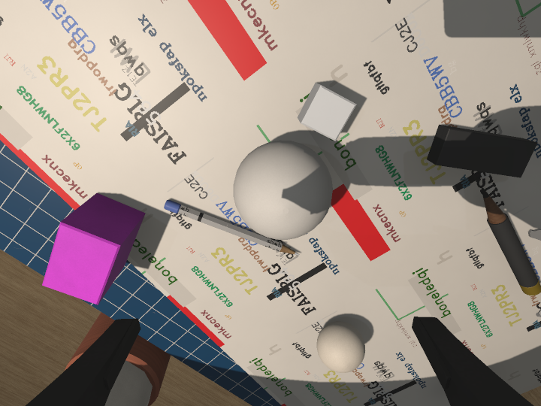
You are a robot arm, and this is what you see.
quick q: the ball located at x=282, y=189 under 30 cm from the cam? (yes/no)
=> yes
Give the depth of the block located at x=325, y=111 relative to the camera. Report lengths in centimetres. Use a full sentence.
=> The camera sees the block located at x=325, y=111 at a depth of 21.1 cm.
the depth at the marker located at x=511, y=246? Report lengths in centimetres. Use a full sentence.
=> The marker located at x=511, y=246 sits 26.8 cm from the camera.
How much extra depth does the pencil located at x=226, y=227 have over point x=240, y=44? Report lengths in centimetres. Use a full sentence.
=> The camera's distance to the pencil located at x=226, y=227 is greater than its distance to point x=240, y=44 by 4.5 cm.
depth of point x=276, y=245
Report lengths in centimetres. Use a full sentence.
=> The scene depth at point x=276, y=245 is 27.1 cm.
